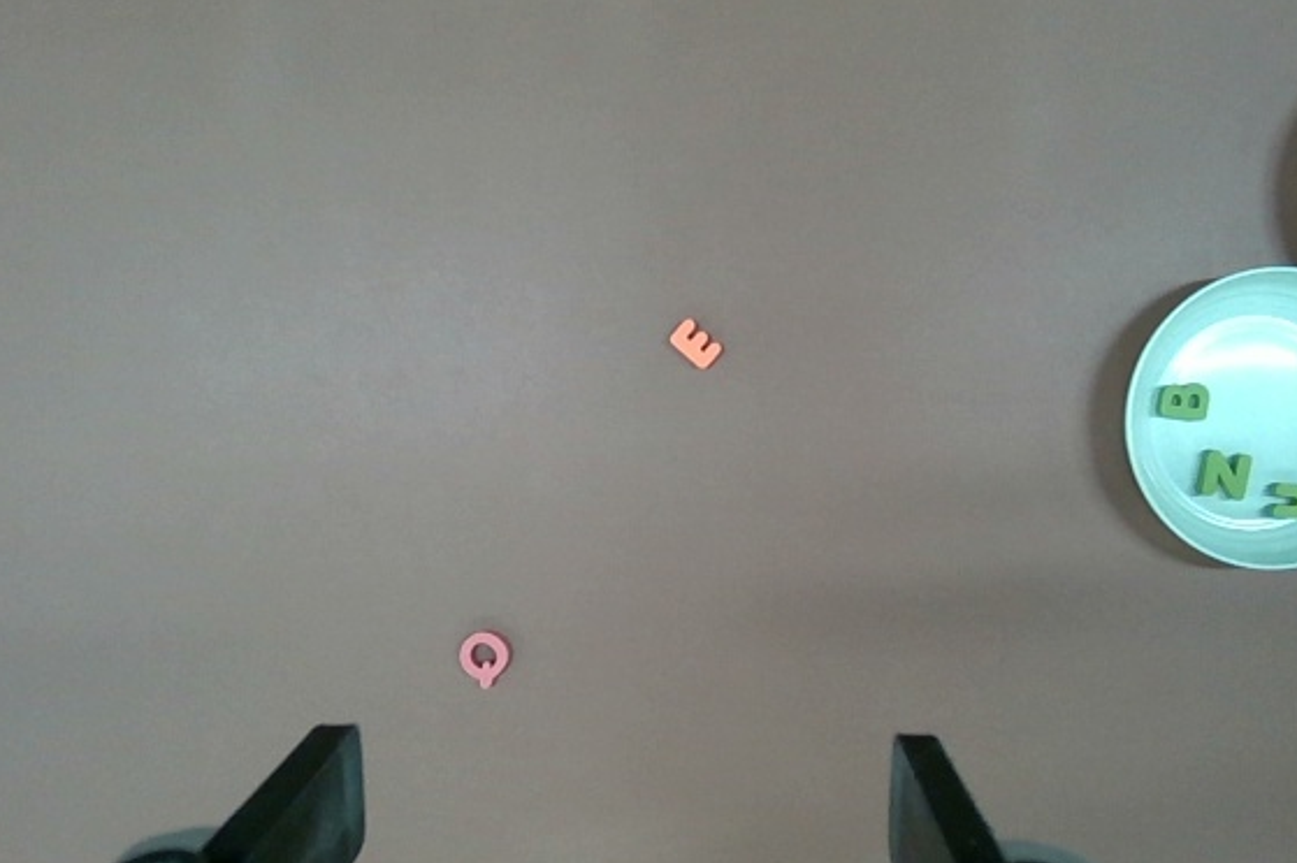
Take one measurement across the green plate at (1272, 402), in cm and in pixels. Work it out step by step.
Physical span: about 19.5 cm
Edges: (1272, 270), (1272, 567)
Span in the image = 567 - 270 = 297 px
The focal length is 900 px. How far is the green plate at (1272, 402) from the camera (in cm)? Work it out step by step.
Depth = focal length * physical span / span in the image = 900 * 19.5 / 297 = 59.1 cm
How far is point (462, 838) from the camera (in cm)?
62.6
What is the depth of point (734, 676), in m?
0.62
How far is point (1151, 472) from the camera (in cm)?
59.8
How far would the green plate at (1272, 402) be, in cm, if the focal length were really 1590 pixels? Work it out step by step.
Depth = focal length * physical span / span in the image = 1590 * 19.5 / 297 = 104.4 cm
